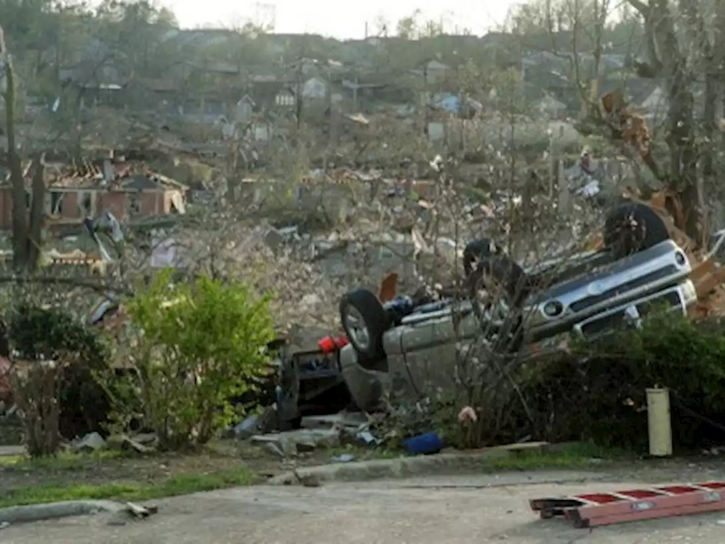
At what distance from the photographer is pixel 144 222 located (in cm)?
4007

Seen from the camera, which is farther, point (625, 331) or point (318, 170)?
point (318, 170)

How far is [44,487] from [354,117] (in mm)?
55490

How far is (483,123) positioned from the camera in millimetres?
26335

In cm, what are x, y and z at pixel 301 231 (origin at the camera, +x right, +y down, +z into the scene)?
(-178, -119, 3817)

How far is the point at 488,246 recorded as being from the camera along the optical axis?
12.2m

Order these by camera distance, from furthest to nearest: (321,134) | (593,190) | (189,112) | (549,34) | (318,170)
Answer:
(189,112) → (321,134) → (318,170) → (549,34) → (593,190)

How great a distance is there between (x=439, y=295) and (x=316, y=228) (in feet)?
85.9

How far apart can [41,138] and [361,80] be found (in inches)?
1369

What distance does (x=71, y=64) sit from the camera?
74916 millimetres

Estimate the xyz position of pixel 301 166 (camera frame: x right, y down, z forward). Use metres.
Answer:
(-2.13, -3.72, 45.73)

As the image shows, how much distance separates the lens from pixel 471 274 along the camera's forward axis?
11.9m

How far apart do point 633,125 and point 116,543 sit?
11.6m

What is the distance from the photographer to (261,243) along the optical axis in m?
24.8

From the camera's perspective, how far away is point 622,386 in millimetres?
11145

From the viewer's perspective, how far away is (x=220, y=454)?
11559 millimetres

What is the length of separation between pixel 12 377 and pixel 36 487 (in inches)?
105

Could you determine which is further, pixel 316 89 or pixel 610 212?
pixel 316 89

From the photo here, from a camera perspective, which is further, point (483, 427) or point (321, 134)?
point (321, 134)

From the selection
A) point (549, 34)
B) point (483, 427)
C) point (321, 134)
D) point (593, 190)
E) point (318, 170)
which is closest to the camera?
point (483, 427)

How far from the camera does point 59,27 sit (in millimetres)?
73475

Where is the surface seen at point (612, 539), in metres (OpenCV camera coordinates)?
(1.31, 1.40, 6.82)

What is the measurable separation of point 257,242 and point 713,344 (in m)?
14.5
